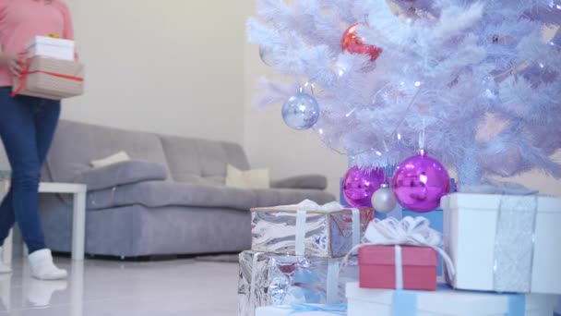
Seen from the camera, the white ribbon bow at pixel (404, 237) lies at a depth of 133.6 centimeters.
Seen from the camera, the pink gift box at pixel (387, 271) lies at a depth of 131.9 centimeters.
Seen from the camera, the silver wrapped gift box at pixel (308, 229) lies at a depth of 155.1 centimeters.
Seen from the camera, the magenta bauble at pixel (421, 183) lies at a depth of 146.2 centimeters.
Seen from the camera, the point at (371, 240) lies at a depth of 135.0 centimeters.
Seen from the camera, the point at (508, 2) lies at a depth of 154.1 centimeters.
